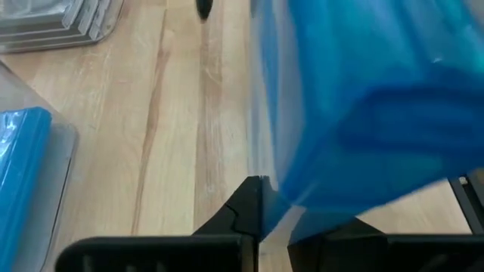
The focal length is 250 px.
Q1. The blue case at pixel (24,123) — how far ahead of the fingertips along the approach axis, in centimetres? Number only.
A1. 9.5

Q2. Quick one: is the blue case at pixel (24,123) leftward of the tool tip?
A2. Yep

